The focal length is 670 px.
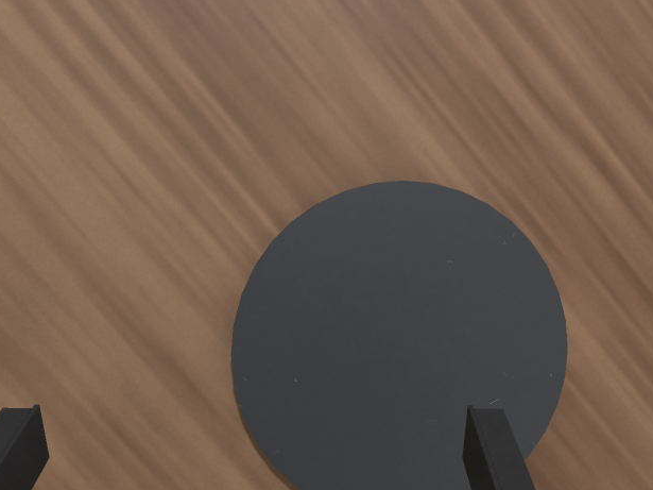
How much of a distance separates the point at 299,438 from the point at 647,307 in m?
0.10

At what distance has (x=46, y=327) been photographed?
176mm

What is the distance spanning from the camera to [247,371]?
177mm

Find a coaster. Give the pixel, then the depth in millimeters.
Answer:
[395,341], 181 millimeters

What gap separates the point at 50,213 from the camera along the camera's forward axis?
0.575ft

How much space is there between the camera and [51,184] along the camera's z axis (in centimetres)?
17.5

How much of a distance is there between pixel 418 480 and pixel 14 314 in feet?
0.38

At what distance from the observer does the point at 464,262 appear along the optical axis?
181 millimetres

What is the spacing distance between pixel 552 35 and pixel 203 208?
10.7 centimetres

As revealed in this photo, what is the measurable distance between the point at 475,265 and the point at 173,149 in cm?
8.6

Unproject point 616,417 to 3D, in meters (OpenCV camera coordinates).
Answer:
(0.082, 0.049, 0.191)

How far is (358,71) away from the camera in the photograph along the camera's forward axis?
0.593 feet

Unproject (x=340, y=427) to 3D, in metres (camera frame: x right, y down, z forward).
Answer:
(0.004, 0.049, 0.180)

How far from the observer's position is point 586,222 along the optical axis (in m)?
0.19

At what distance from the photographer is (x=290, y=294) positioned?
0.18 m
